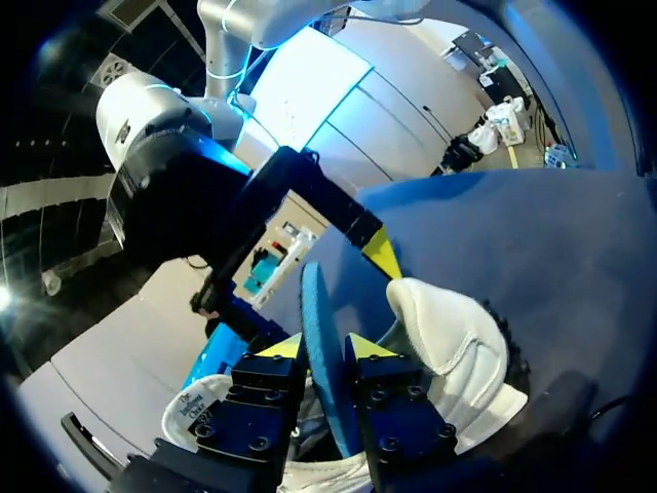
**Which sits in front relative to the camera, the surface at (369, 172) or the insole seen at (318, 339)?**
insole seen at (318, 339)

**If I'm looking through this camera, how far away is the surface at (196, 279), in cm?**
249

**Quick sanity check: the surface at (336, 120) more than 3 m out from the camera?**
nope

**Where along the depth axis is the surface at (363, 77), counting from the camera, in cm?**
110

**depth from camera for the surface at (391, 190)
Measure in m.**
0.59

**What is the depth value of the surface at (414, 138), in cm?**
184

